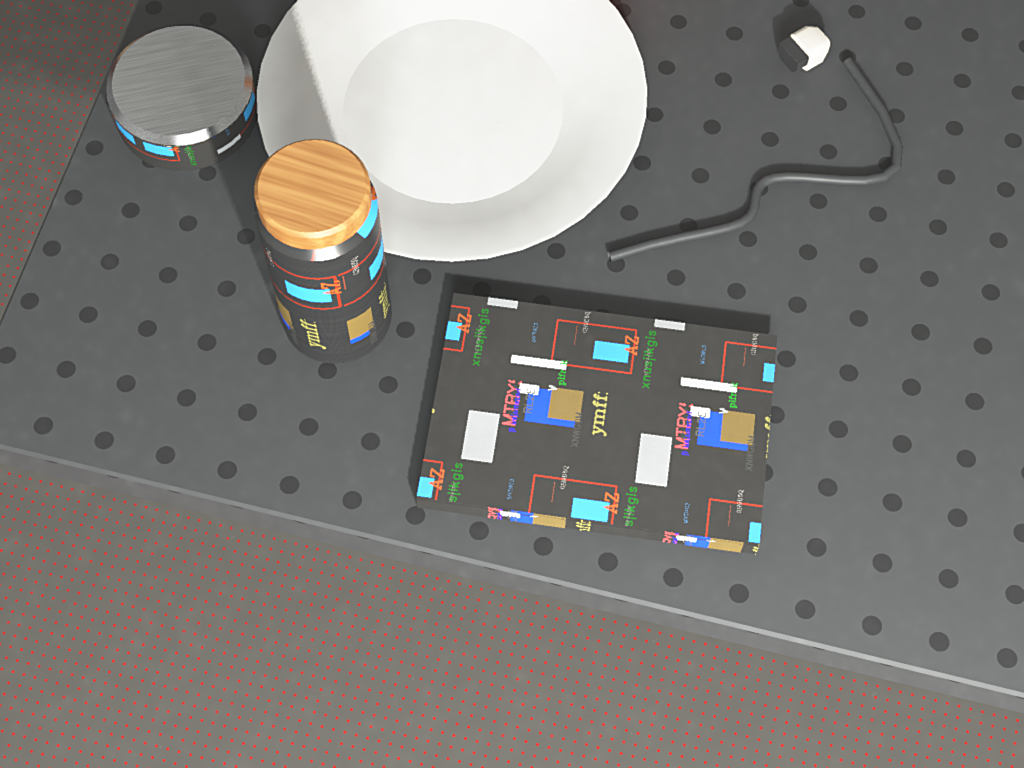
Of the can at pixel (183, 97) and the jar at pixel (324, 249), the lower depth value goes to the jar.
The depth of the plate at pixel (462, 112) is 0.99 m.
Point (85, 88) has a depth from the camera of 1.79 m.
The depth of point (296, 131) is 0.97 m.
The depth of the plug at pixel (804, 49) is 0.99 m.
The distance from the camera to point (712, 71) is 1.01 m.
